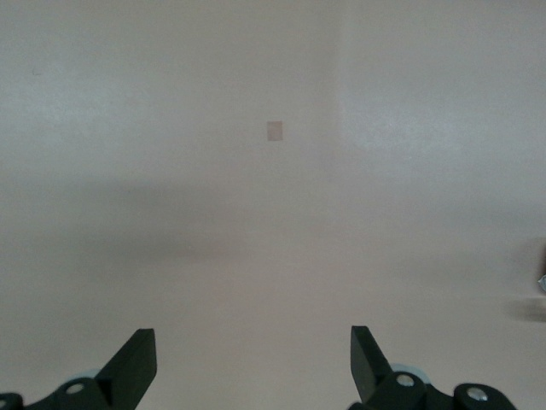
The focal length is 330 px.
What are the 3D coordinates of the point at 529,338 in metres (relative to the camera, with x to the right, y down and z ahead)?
(0.446, 0.228, 0.577)

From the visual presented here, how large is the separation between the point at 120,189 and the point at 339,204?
0.354m

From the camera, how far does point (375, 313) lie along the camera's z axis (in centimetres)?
56.7

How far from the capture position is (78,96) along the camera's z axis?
50.6 centimetres

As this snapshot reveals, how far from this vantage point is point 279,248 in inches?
21.53

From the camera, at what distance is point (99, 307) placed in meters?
0.561

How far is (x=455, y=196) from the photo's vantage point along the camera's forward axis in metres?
0.535

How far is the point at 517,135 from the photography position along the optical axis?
1.706 ft

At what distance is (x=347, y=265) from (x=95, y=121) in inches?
18.26

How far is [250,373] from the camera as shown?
58.4 cm

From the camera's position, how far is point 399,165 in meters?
0.527

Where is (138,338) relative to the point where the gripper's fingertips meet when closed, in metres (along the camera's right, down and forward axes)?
(-0.050, -0.005, -0.020)

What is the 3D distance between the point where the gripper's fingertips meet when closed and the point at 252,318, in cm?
42.2

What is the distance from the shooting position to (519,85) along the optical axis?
508 mm

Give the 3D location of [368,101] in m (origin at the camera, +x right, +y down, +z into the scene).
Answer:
(0.143, -0.166, 0.510)

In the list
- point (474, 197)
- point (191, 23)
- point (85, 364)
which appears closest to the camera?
point (191, 23)

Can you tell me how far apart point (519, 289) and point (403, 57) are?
0.437 m

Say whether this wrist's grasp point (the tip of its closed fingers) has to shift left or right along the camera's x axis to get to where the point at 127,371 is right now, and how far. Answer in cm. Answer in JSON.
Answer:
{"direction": "left", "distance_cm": 4.5}

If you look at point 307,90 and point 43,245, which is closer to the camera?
point 307,90

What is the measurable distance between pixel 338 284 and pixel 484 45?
435 mm

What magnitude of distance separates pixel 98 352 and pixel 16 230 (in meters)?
0.248

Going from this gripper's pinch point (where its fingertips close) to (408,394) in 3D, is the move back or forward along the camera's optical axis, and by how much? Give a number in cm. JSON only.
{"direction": "back", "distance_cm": 6.7}

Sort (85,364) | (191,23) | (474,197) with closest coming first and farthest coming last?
(191,23) < (474,197) < (85,364)

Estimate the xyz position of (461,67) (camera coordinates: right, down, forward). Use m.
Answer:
(0.286, -0.216, 0.503)

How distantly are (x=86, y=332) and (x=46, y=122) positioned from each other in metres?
0.355

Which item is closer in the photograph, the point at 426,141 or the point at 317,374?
the point at 426,141

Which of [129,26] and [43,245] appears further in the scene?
[43,245]
